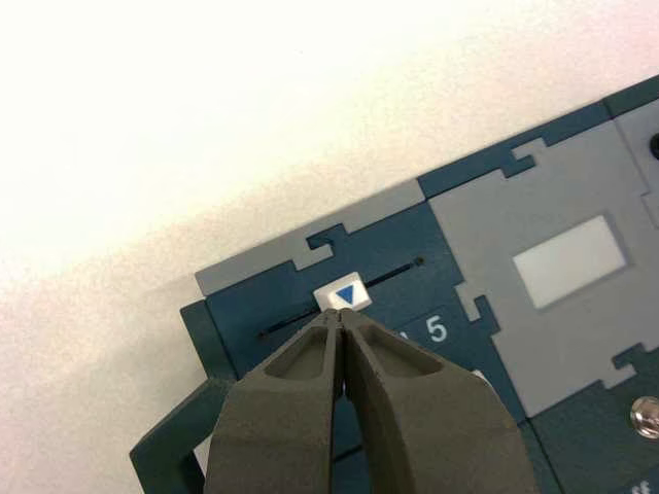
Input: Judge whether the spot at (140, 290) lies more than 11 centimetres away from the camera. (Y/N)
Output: Y
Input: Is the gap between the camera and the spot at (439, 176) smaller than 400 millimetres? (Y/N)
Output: Y
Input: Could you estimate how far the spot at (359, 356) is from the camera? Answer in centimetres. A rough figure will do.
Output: 11 centimetres, roughly.
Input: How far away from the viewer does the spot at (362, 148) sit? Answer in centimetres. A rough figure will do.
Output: It's 28 centimetres away.
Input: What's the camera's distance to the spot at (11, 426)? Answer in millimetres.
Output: The depth is 227 millimetres.
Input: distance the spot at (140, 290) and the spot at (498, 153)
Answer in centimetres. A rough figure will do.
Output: Close to 20 centimetres.
